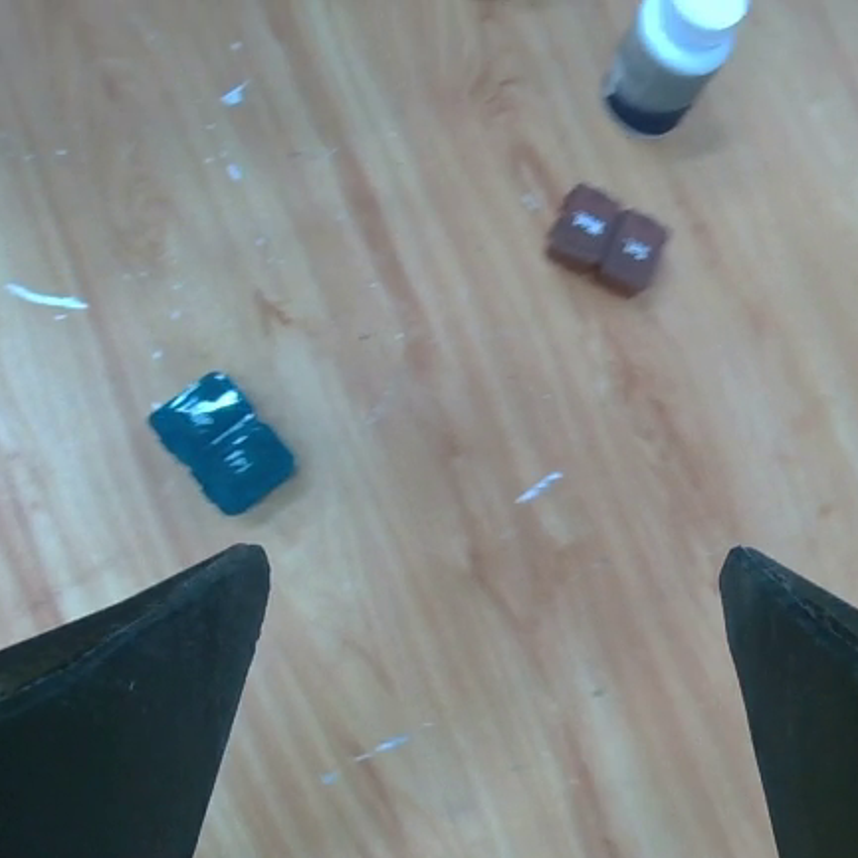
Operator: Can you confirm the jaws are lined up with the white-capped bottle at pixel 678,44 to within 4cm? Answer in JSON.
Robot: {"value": false}
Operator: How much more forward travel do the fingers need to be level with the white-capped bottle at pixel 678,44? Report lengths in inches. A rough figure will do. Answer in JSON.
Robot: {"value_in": 12}
